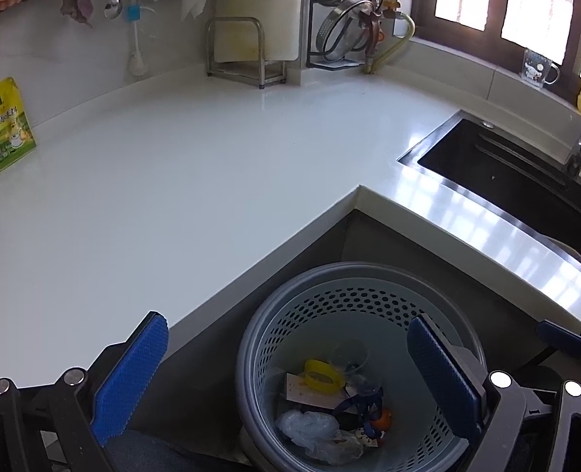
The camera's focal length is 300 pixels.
For the spot at pixel (323, 122) versus the spot at pixel (175, 72), closer to the camera is the spot at pixel (323, 122).
Out of the spot at pixel (480, 172) and the spot at pixel (267, 29), closest to the camera is the spot at pixel (267, 29).
The camera sees the spot at pixel (321, 382) at a depth of 44.2 centimetres.
